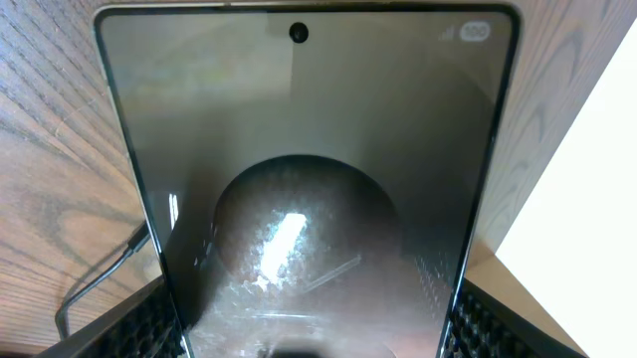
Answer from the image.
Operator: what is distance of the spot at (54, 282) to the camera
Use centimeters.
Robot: About 26.2 centimeters.
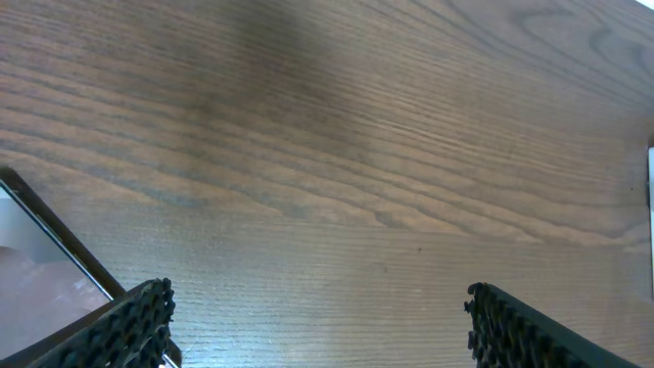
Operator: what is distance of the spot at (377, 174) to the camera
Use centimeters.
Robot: About 29.0 centimeters.
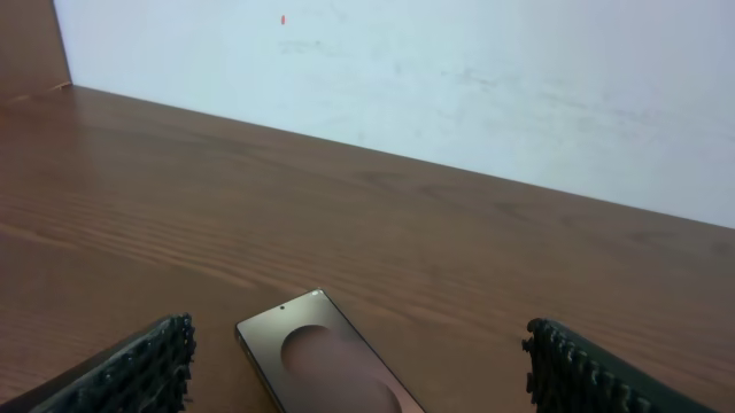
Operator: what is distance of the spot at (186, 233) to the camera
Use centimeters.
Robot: About 36.1 centimeters.
